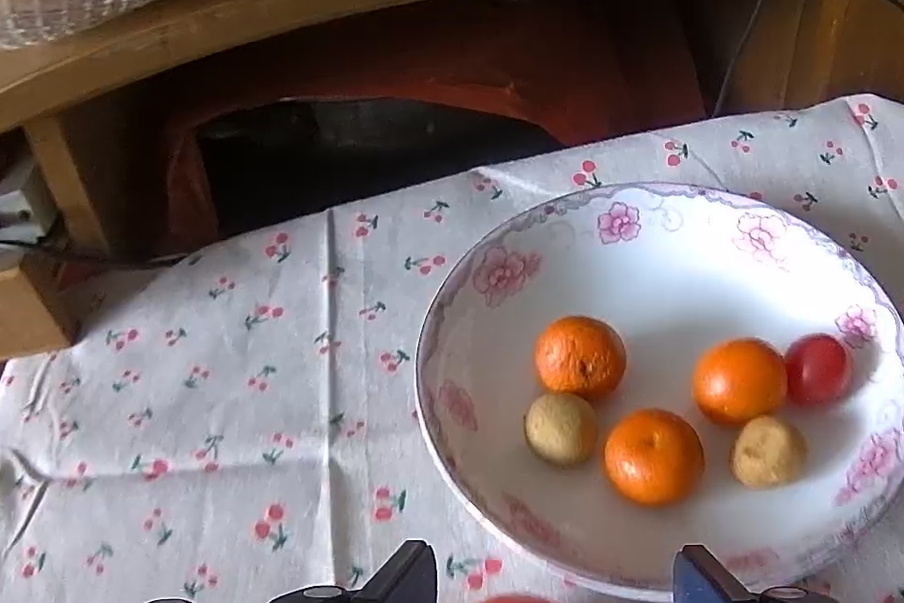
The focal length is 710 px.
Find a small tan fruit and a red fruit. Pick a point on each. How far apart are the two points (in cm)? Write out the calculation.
Small tan fruit: at (770, 451), depth ~ 23.1 cm
Red fruit: at (817, 360), depth ~ 24.9 cm
Offset in the image plane ~ 3.9 cm
Depth offset = 24.9 - 23.1 = 1.8 cm
Total distance = sqrt(offset in the image plane**2 + depth offset**2) = sqrt(3.9**2 + 1.8**2) = 4.3 cm
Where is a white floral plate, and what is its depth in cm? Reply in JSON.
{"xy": [685, 270], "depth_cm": 30.5}
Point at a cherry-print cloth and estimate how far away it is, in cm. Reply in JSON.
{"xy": [225, 446], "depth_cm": 26.8}
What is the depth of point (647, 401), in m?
0.270
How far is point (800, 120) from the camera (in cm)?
34.3
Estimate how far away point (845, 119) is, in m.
0.344
